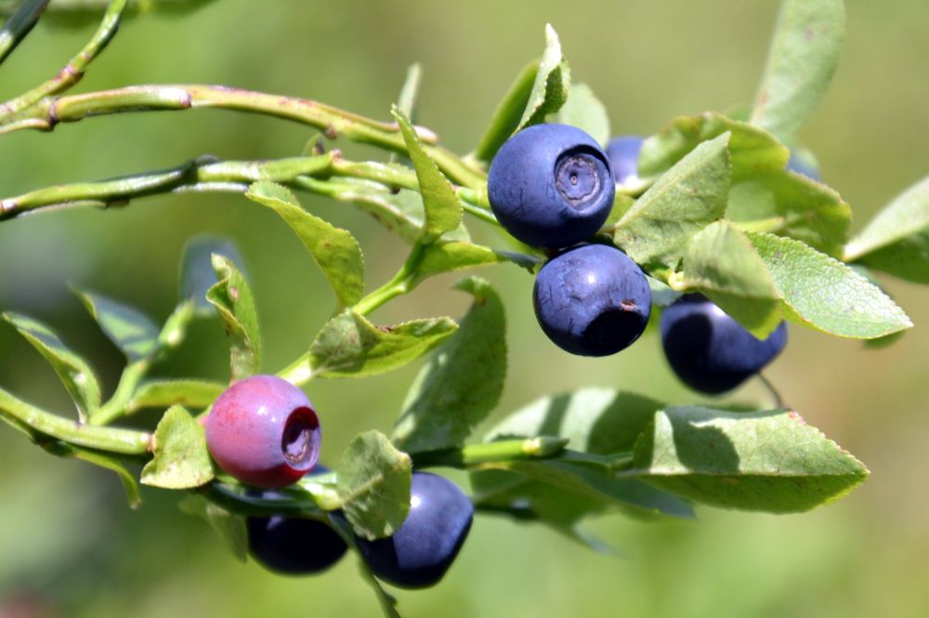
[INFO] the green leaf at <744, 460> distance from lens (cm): 10.5
